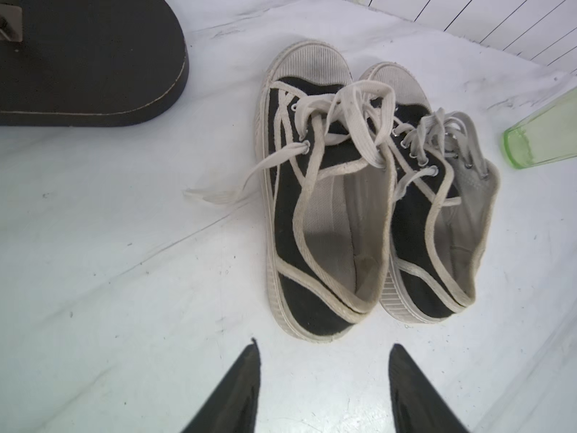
**Question:** Estimate the distance from the camera to point <569, 60>. Report lengths in centimetres.
**Answer:** 39 cm

**Question:** In the actual world, point <267, 163> is how far from point <334, 205> in centimetres?
**Answer:** 9 cm

**Question:** Please tell me the depth of point <566, 307> as seen from the camera. Report lengths in centimetres.
**Answer:** 30 cm

**Question:** Depth check: which is nearer the camera, point <334, 205> or point <514, 32>?
**Answer:** point <334, 205>

